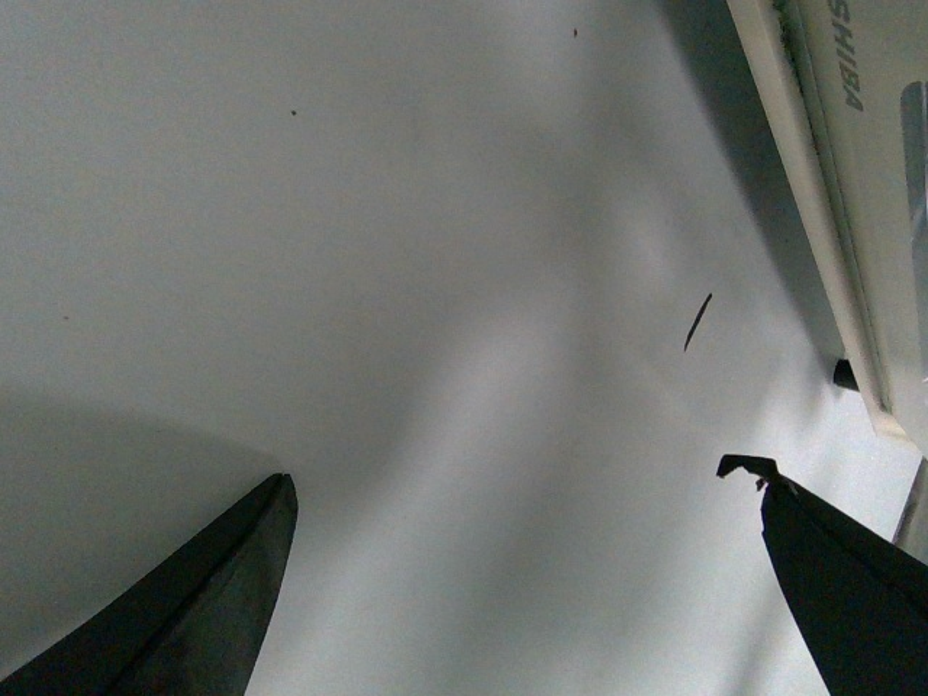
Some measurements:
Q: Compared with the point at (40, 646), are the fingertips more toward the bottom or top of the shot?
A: Top
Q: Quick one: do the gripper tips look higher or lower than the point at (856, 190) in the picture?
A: Lower
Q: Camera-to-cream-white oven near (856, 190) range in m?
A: ~0.151 m
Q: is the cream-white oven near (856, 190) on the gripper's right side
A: Yes
